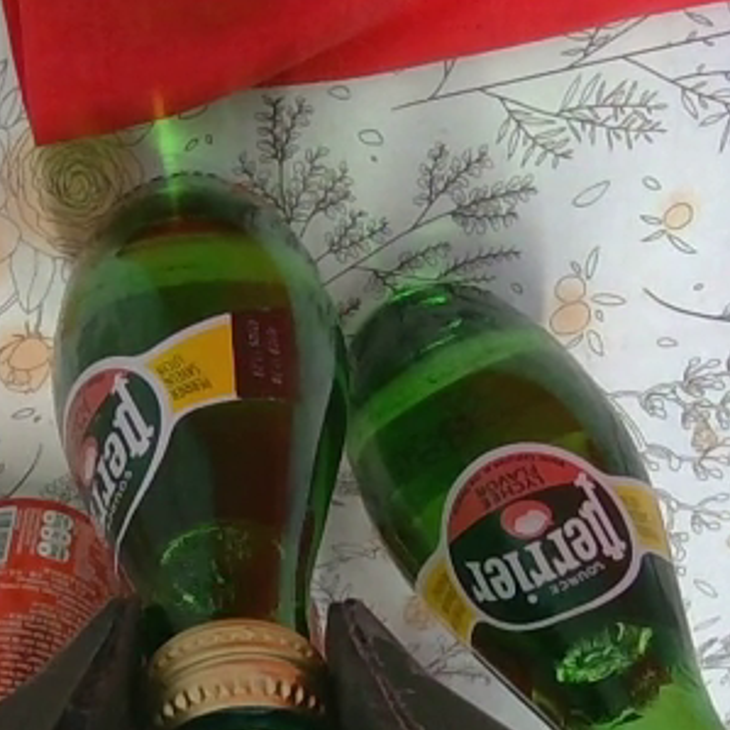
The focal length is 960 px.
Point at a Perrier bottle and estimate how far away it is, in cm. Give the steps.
Pixel: (494, 460)
Opposite edges: (440, 617), (656, 499)
Size in pixels = √((656 − 440)² + (617 − 499)²) = 246 px
Actual size ≈ 5.3 cm
Depth = focal length × actual size ÷ size in pixels = 960 × 5.3 ÷ 246 = 20.7 cm
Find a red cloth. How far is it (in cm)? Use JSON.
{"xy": [159, 1], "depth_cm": 23.3}
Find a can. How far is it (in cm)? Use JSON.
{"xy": [18, 582], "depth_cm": 27.4}
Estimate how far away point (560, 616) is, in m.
0.182
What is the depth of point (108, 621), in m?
0.128
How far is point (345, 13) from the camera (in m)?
0.237
